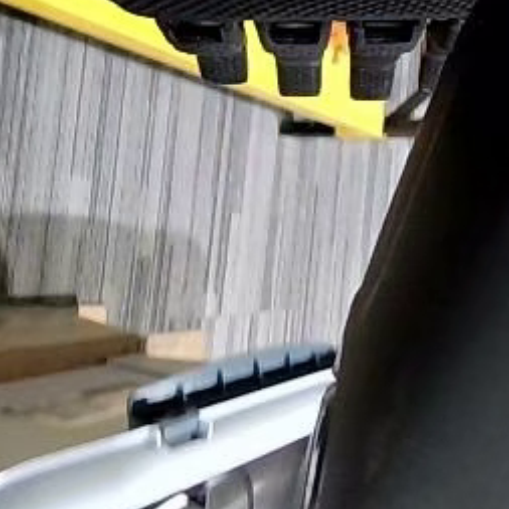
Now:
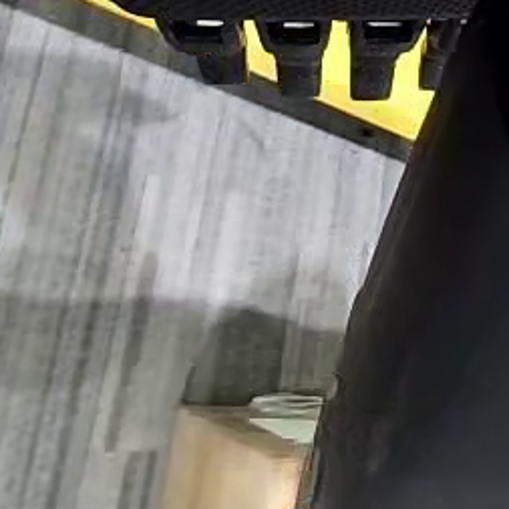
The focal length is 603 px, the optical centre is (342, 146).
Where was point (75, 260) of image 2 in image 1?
out of view
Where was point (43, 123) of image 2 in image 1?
out of view
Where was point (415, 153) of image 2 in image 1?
on the gripper
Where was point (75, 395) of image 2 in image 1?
out of view
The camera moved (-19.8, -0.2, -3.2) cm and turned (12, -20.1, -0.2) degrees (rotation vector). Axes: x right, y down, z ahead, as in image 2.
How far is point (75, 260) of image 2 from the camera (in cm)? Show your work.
Same point in image 1: out of view, so can't triangulate
Depth ≈ 57.8 cm
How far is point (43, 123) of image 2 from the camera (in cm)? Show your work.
Same point in image 1: out of view, so can't triangulate
Depth ≈ 57.3 cm
